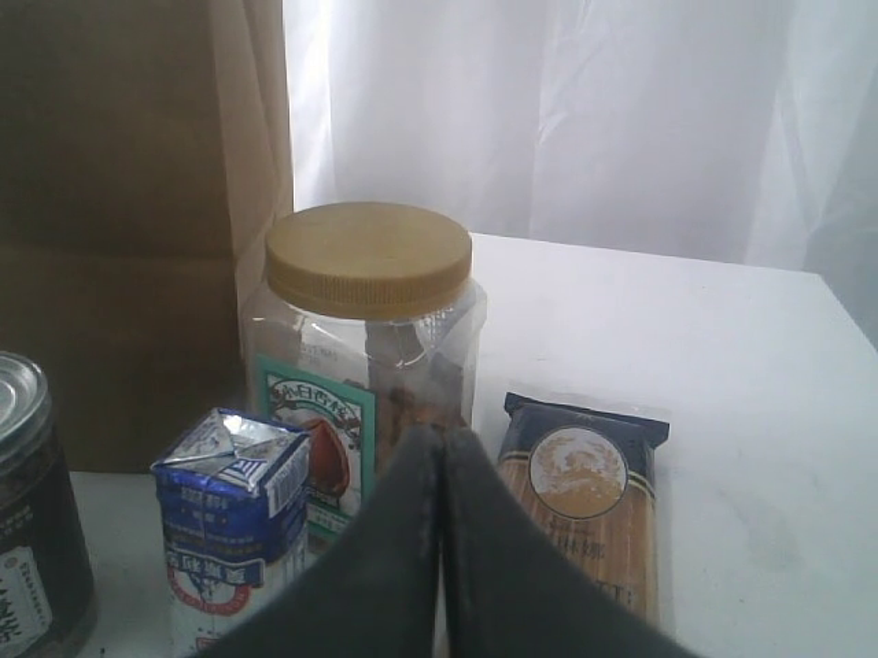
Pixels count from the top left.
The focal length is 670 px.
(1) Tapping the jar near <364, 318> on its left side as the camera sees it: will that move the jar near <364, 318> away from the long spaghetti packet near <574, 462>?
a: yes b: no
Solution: b
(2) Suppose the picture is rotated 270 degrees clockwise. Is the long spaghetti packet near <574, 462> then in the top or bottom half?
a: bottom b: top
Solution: b
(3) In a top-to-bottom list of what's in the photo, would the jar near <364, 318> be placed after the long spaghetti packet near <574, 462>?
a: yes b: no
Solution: b
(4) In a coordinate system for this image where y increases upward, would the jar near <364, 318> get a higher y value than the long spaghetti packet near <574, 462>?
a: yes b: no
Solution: a
